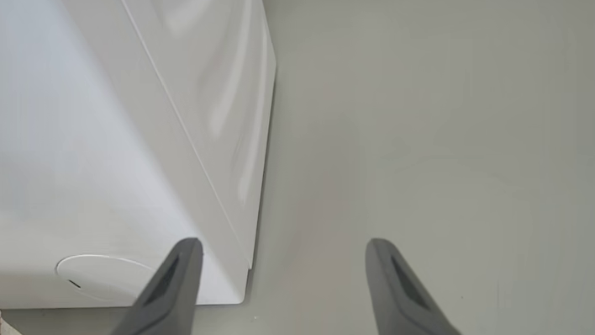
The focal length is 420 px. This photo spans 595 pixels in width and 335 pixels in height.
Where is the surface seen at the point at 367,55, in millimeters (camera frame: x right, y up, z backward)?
(105, 164, -625)

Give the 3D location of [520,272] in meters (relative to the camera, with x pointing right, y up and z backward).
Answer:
(0.200, -0.094, -0.376)

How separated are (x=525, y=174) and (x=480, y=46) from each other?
0.229 m

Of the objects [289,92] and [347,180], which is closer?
[347,180]

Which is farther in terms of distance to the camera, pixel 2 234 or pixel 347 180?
pixel 347 180

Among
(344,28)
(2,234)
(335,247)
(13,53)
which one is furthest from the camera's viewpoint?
(344,28)

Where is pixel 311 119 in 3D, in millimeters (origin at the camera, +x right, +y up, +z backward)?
(20, 63, -560)

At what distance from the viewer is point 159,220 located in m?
0.280

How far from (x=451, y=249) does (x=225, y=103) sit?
0.832 ft

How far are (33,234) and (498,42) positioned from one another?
0.603 meters

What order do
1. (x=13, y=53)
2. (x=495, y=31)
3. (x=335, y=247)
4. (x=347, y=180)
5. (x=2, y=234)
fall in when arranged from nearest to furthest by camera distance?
(x=13, y=53) < (x=2, y=234) < (x=335, y=247) < (x=347, y=180) < (x=495, y=31)

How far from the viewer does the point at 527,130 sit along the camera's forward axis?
0.481m

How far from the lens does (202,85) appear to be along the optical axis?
0.319 meters

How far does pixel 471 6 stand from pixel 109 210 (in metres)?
0.618

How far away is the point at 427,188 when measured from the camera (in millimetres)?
454

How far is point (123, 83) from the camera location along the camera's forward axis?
8.20 inches

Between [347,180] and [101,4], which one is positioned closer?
[101,4]

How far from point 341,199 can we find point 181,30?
25.8 cm

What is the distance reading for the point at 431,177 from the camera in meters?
0.463

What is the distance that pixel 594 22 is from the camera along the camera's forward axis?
22.79 inches

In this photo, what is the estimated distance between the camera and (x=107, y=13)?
199 millimetres

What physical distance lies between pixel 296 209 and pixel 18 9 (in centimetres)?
34.5

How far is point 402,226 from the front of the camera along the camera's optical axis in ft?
1.406
